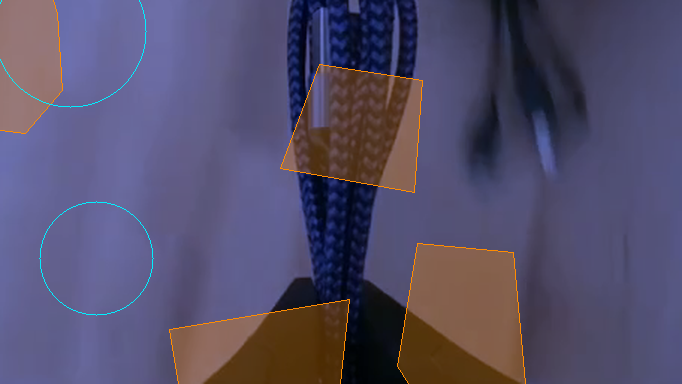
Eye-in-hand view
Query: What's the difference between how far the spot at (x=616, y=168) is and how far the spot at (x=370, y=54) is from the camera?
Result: 4.2 inches
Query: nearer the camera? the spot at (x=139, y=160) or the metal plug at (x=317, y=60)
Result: The metal plug at (x=317, y=60)
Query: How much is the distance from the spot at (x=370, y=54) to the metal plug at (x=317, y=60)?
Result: 0.4 inches
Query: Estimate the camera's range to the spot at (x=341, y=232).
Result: 3.5 inches
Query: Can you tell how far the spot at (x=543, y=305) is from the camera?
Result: 7.6 inches
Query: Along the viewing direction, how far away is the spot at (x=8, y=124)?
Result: 10.5 inches
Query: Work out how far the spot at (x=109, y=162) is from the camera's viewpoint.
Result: 9.7 inches
